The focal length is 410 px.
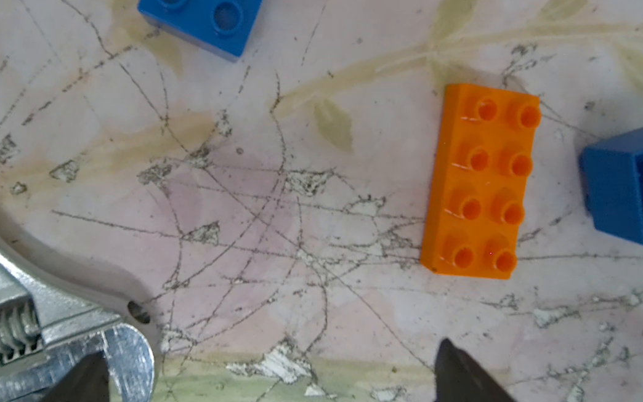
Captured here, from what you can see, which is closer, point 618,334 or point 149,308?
point 149,308

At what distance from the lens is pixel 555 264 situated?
18.2cm

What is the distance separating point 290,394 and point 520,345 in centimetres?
9.4

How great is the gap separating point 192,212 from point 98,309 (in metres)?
0.039

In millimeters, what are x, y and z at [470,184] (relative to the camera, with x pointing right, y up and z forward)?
(51, 6, 153)

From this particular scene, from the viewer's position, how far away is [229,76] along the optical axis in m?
0.132

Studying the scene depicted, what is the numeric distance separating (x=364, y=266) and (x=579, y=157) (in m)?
0.095

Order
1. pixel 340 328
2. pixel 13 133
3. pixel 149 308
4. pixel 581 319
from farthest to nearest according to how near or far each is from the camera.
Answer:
pixel 581 319
pixel 340 328
pixel 149 308
pixel 13 133

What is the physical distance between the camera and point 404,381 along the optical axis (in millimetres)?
173

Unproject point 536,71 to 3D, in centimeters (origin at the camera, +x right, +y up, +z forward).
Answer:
(8.0, 4.7, 16.3)

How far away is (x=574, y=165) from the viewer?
176 millimetres

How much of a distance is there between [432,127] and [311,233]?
0.187ft

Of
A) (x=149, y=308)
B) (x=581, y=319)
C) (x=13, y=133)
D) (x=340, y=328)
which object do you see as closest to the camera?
(x=13, y=133)

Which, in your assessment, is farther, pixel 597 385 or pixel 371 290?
pixel 597 385

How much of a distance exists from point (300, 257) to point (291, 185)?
0.024 meters

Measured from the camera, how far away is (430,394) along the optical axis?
17.8 centimetres

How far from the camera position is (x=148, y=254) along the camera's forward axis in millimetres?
136

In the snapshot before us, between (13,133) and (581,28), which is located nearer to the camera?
(13,133)

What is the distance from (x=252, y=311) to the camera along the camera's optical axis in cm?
15.1

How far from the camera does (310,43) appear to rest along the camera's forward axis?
137 millimetres

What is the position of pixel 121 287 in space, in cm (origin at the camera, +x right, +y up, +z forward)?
(-6.7, -2.6, 13.6)

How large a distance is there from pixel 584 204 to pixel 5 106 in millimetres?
213

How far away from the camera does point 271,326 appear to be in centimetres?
15.4
